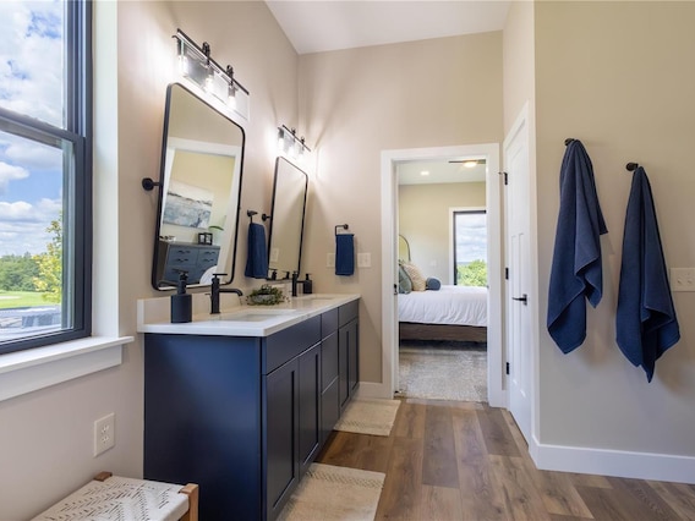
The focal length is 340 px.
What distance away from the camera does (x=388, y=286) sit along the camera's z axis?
2.94 meters

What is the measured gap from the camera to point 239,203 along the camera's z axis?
215 cm

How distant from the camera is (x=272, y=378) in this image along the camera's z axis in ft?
4.64

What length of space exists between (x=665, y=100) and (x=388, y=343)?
7.86 ft

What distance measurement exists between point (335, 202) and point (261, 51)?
1268 millimetres

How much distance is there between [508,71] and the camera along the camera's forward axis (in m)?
2.60

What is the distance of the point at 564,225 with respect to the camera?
177 cm

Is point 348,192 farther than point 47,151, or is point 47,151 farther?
point 348,192

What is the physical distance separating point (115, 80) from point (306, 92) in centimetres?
208

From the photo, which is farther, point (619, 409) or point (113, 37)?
point (619, 409)

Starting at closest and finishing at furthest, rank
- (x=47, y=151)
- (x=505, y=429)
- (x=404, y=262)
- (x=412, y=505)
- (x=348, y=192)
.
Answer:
1. (x=47, y=151)
2. (x=412, y=505)
3. (x=505, y=429)
4. (x=348, y=192)
5. (x=404, y=262)

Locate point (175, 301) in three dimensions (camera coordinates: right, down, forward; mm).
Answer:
(-743, 179, 1516)

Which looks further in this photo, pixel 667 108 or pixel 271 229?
pixel 271 229

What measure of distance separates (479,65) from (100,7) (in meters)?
2.62

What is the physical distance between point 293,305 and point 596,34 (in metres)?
2.39

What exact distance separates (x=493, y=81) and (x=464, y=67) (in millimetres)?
280

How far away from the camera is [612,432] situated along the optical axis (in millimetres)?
1794

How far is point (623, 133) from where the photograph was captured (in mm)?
1793

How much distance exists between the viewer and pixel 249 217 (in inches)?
92.6

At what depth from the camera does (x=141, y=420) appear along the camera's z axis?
1.48m

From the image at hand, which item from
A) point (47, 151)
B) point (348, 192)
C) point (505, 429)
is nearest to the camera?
point (47, 151)

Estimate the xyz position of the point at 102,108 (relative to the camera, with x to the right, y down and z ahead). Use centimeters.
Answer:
(-96, -60, 139)

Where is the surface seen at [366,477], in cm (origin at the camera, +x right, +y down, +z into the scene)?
(11, 117, 183)
